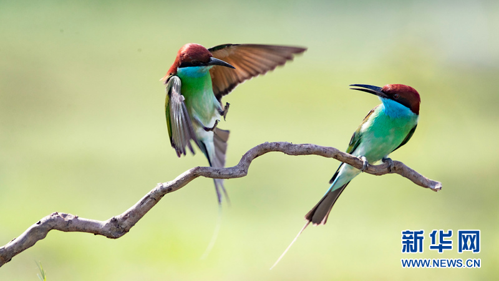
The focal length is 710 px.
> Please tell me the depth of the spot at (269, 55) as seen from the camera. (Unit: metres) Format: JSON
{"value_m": 0.738}
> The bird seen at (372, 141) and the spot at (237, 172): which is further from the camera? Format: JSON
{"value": "bird seen at (372, 141)"}
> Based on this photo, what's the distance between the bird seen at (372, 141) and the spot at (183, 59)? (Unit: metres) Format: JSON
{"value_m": 0.206}
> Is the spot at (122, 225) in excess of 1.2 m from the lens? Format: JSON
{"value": false}
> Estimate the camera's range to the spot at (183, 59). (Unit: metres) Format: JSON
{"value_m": 0.692}
